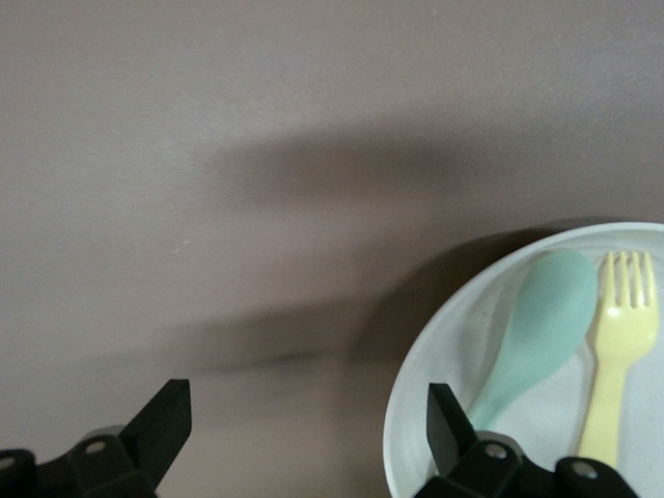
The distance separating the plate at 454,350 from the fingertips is 82mm.
